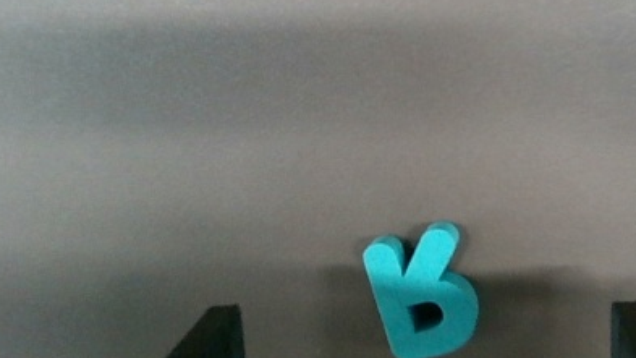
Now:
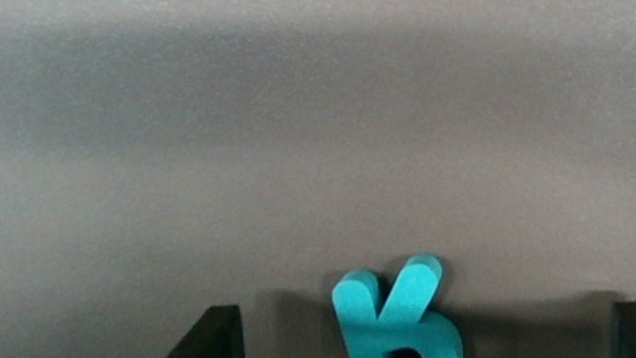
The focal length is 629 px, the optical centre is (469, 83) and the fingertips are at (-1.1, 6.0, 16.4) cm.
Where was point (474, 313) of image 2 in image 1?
[488, 271]
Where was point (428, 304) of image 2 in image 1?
[447, 265]
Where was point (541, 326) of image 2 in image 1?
[547, 283]
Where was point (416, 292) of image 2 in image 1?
[436, 254]
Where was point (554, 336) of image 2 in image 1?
[558, 291]
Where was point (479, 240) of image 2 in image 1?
[492, 208]
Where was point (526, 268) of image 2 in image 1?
[533, 232]
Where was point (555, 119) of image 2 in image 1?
[557, 101]
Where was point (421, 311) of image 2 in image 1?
[441, 271]
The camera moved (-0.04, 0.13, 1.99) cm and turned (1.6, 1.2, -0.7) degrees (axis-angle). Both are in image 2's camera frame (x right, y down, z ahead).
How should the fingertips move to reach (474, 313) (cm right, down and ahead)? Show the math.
In image 1: (488, 271)
Lens distortion: small
Corrected for the turn = (488, 271) rotated by (-1.6, -1.2, 0.7) degrees = (473, 290)
Disparity in y = 290 - 313 = -23 px
Pixels from centre = 290 - 83 = 207 px
Depth = (focal length * move down - pixels from centre * move ahead) / disparity = (629 * 0.13 - 207 * 1.99) / (-23) = (81.77 - 411.93) / (-23) = -330.16 / (-23) = 14.4 cm
Right of the camera = (x - centre x) * depth / focal length = (474 - 469) * 14.4 / 629 = 0.1 cm
Down from the camera = (y - centre y) * depth / focal length = (313 - 83) * 14.4 / 629 = 5.3 cm
From the fingertips = (right, down, depth) - fingertips = (0.1, 5.3, 14.4) - (-1.1, 6.0, 16.4) = (1.2, -0.7, -2.0) cm
Between the fingers? yes
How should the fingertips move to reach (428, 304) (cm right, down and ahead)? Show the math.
In image 1: (447, 265)
Lens distortion: small
Corrected for the turn = (447, 265) rotated by (-1.6, -1.2, 0.7) degrees = (431, 284)
Disparity in y = 284 - 304 = -20 px
Pixels from centre = 284 - 83 = 201 px
Depth = (focal length * move down - pixels from centre * move ahead) / disparity = (629 * 0.13 - 201 * 1.99) / (-20) = (81.77 - 399.99) / (-20) = -318.22 / (-20) = 15.9 cm
Right of the camera = (x - centre x) * depth / focal length = (428 - 469) * 15.9 / 629 = -1.0 cm
Down from the camera = (y - centre y) * depth / focal length = (304 - 83) * 15.9 / 629 = 5.6 cm
From the fingertips = (right, down, depth) - fingertips = (-1.0, 5.6, 15.9) - (-1.1, 6.0, 16.4) = (0.1, -0.4, -0.5) cm
Between the fingers? yes
